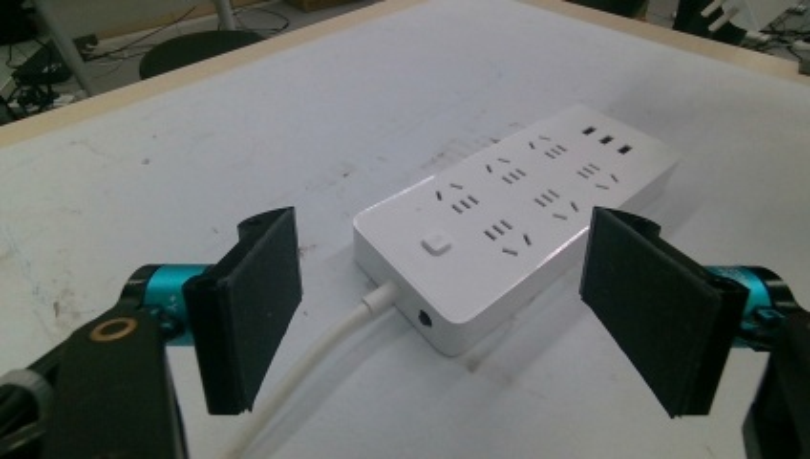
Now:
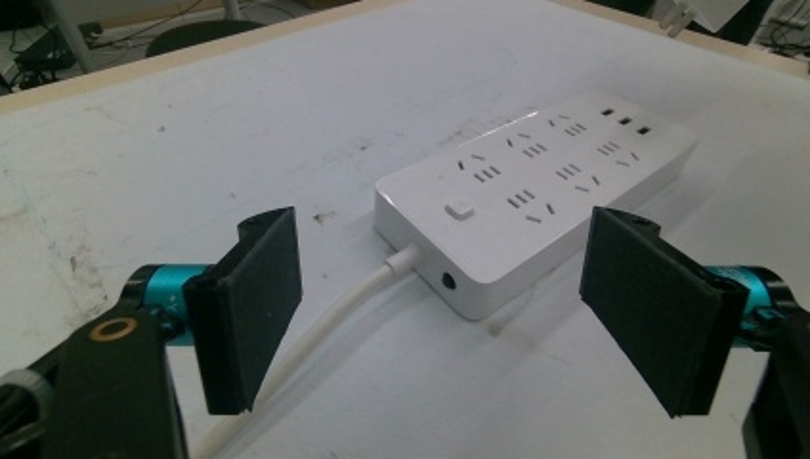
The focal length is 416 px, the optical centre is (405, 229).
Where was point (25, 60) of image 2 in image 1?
[22, 75]
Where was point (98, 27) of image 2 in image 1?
[93, 39]
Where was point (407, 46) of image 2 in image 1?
[392, 62]
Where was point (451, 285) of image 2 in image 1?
[428, 323]
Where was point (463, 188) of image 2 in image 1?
[440, 220]
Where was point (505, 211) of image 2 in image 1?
[481, 244]
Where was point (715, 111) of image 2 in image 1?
[701, 121]
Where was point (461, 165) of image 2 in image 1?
[439, 195]
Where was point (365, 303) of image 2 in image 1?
[345, 340]
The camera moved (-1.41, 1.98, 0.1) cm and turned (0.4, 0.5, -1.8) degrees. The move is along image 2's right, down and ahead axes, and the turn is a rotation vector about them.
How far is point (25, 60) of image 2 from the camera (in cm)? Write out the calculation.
In image 1: (22, 75)
Lens distortion: small
Corrected for the turn = (22, 75) rotated by (-0.4, -0.5, 1.8) degrees = (21, 65)
Parallax in y = 65 − 60 = 5 px, too small to triangulate
Depth ≈ 163.1 cm
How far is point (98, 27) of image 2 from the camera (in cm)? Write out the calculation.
In image 1: (93, 39)
Lens distortion: small
Corrected for the turn = (93, 39) rotated by (-0.4, -0.5, 1.8) degrees = (94, 31)
Parallax in x = 94 − 98 = -4 px, too small to triangulate
Depth ≈ 191.3 cm
